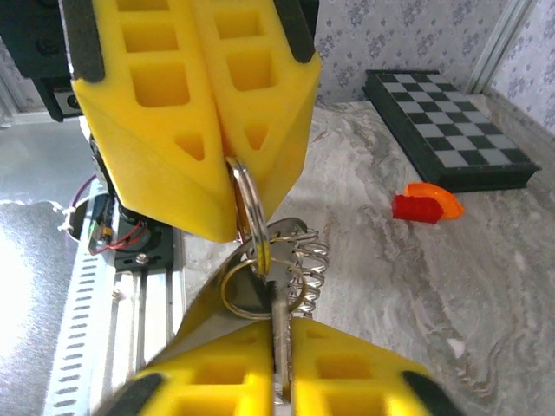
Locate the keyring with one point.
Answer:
(253, 212)

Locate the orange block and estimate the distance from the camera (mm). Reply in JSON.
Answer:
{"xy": [451, 204], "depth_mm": 503}

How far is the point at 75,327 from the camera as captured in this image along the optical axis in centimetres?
36.6

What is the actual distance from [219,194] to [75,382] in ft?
1.21

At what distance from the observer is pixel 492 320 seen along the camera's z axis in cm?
39.8

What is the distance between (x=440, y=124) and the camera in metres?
0.61

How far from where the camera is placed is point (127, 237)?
434 millimetres

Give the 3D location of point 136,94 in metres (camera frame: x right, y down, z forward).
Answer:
(-0.029, -0.023, 0.068)

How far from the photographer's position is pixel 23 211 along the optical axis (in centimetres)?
46.8

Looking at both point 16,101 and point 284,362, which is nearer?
point 284,362

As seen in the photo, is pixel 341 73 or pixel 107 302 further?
pixel 341 73

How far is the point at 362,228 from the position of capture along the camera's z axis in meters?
0.49

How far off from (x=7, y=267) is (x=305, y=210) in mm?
390

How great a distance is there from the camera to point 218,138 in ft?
0.21

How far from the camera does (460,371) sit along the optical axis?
1.166ft

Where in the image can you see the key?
(276, 295)

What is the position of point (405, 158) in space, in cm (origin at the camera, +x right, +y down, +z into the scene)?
(22.7, -9.0, 60.6)

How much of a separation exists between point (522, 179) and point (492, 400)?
0.38 metres

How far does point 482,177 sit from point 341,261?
28.5 cm

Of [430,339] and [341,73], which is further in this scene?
[341,73]
